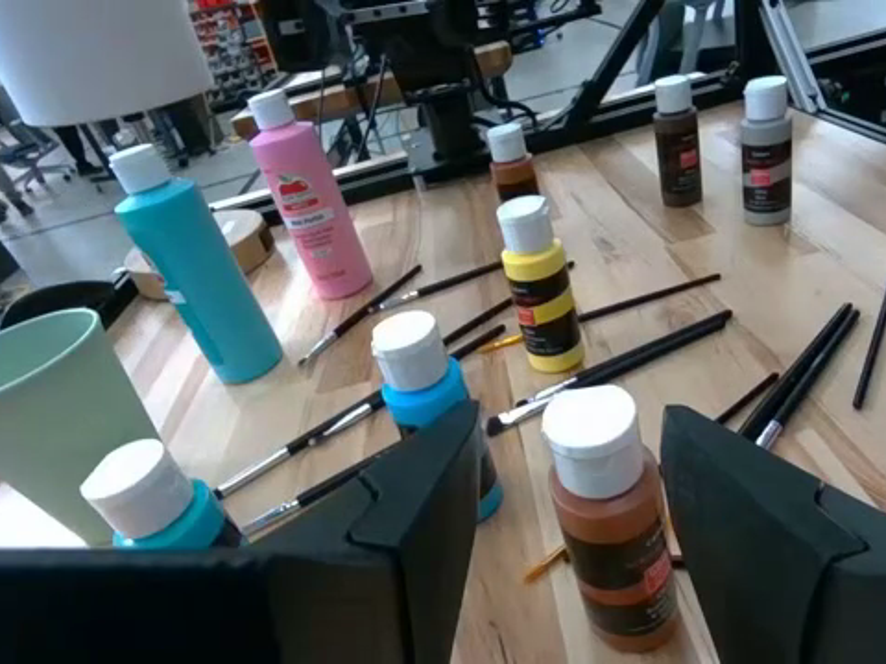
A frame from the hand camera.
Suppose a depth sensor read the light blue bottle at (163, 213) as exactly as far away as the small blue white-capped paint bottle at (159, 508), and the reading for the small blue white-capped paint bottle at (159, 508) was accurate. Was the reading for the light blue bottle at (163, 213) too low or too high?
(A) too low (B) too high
(A) too low
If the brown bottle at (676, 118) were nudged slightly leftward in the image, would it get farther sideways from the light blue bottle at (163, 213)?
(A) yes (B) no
(B) no
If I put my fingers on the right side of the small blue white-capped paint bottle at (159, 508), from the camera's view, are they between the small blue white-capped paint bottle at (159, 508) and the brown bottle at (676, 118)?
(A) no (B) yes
(B) yes
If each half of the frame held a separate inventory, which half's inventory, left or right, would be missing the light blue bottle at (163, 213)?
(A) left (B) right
(B) right
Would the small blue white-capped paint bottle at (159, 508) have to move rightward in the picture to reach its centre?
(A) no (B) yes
(B) yes
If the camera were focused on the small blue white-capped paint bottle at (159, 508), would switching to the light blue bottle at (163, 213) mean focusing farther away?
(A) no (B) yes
(B) yes
